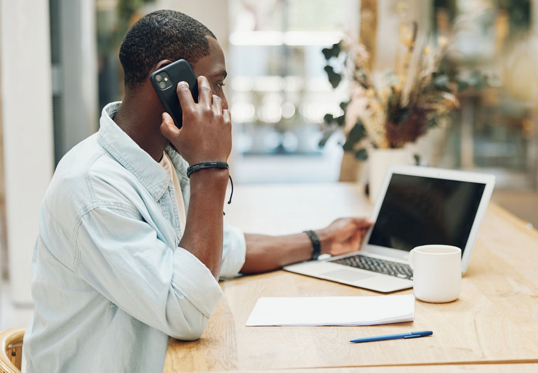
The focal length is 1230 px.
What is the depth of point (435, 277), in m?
2.39
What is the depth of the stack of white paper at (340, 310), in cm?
233.8
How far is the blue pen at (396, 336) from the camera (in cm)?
221.7
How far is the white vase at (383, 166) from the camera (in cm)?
343.0
